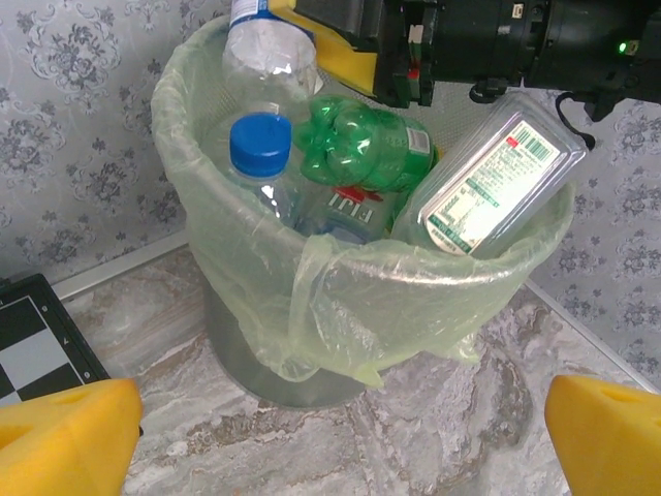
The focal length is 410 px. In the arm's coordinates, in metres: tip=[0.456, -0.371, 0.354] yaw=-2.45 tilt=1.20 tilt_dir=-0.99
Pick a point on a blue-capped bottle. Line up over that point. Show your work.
Blue-capped bottle: pixel (260, 136)
Where the gripper would land: below the image
Error right in the image ≈ -0.034 m
Error up in the image ≈ 0.155 m
Image right, in the arm's axes = (cos(yaw), sin(yaw)) = (cos(-2.45), sin(-2.45)) = (-0.770, -0.638)
Image up, in the arm's axes = (-sin(yaw), cos(yaw)) = (0.638, -0.770)
Move = error right × image right + error up × image up = -0.034 × (-0.770, -0.638) + 0.155 × (0.638, -0.770) = (0.125, -0.098) m
Goal = tip + move = (0.456, -0.371) + (0.125, -0.098) = (0.581, -0.469) m
Distance to move = √(0.125² + (-0.098)²) = 0.159 m
Already lined up (within 0.02 m)? 0.159 ≥ 0.02, so no
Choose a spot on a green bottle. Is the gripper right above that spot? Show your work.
Green bottle: pixel (354, 144)
Where the gripper would land: below the image
Error right in the image ≈ 0.024 m
Error up in the image ≈ 0.190 m
Image right, in the arm's axes = (cos(yaw), sin(yaw)) = (cos(-2.45), sin(-2.45)) = (-0.770, -0.638)
Image up, in the arm's axes = (-sin(yaw), cos(yaw)) = (0.638, -0.770)
Move = error right × image right + error up × image up = 0.024 × (-0.770, -0.638) + 0.190 × (0.638, -0.770) = (0.103, -0.162) m
Goal = tip + move = (0.456, -0.371) + (0.103, -0.162) = (0.559, -0.533) m
Distance to move = √(0.103² + (-0.162)²) = 0.192 m
Lined up (within 0.02 m)? 0.192 ≥ 0.02, so no
